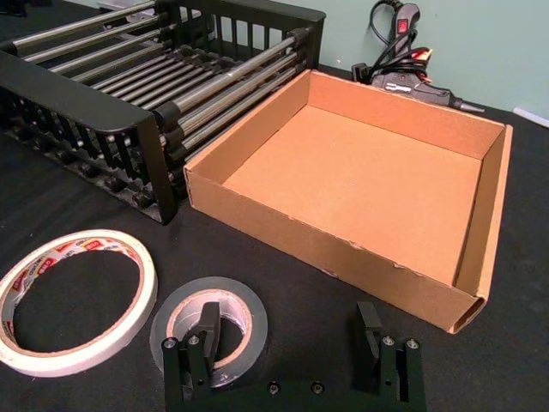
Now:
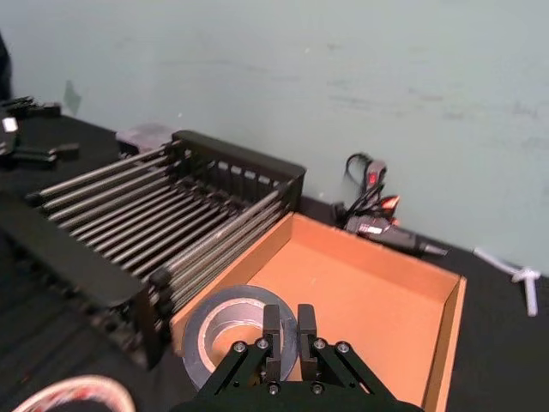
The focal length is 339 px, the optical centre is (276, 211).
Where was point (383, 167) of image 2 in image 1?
[416, 13]
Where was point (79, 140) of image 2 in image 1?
[55, 16]
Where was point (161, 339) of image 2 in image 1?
[175, 195]
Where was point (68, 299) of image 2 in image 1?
[67, 165]
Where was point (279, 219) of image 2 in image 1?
[295, 74]
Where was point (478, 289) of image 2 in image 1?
[518, 147]
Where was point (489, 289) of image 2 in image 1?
[531, 146]
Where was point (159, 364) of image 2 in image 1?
[174, 219]
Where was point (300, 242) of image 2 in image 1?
[319, 105]
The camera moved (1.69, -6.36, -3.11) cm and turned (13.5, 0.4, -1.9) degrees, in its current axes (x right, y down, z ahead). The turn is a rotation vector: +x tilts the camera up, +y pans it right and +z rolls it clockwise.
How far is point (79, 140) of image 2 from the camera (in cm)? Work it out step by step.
In image 1: (55, 16)
Lens distortion: small
Without the rotation = (55, 16) rotated by (-13.5, -0.4, 1.9) degrees = (78, 104)
Parallax in y = 104 − 140 = -36 px
Pixels from centre = 104 − 211 = -107 px
Depth = (focal length × move down − pixels from centre × move ahead) ÷ parallax = (339 × (-6.36) − (-107) × (-3.11)) ÷ (-36) = (-2156.04 − 332.77) ÷ (-36) = -2488.81 ÷ (-36) = 69.1 cm
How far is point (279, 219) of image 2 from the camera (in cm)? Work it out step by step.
In image 1: (295, 74)
Lens distortion: small
Without the rotation = (295, 74) rotated by (-13.5, -0.4, 1.9) degrees = (294, 161)
Parallax in y = 161 − 219 = -58 px
Pixels from centre = 161 − 211 = -50 px
Depth = (focal length × move down − pixels from centre × move ahead) ÷ parallax = (339 × (-6.36) − (-50) × (-3.11)) ÷ (-58) = (-2156.04 − 155.5) ÷ (-58) = -2311.54 ÷ (-58) = 39.9 cm
